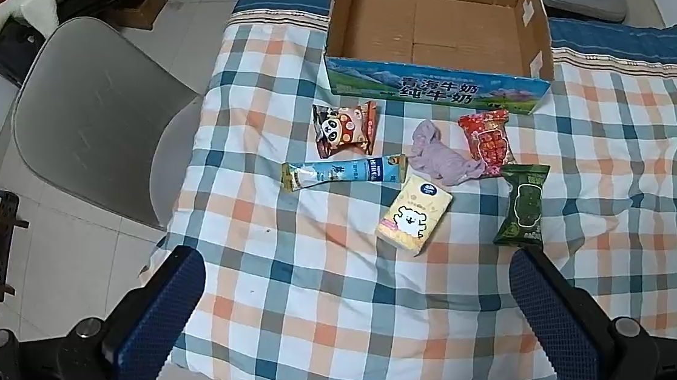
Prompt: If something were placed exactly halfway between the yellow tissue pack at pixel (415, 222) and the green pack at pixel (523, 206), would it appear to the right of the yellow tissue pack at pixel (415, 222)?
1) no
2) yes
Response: 2)

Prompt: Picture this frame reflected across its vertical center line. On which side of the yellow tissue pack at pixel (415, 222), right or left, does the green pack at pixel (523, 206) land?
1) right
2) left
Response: 2)

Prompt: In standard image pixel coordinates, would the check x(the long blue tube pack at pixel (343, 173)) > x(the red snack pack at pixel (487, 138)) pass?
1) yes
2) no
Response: 2)

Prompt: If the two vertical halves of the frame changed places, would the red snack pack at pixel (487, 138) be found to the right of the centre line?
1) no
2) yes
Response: 1)

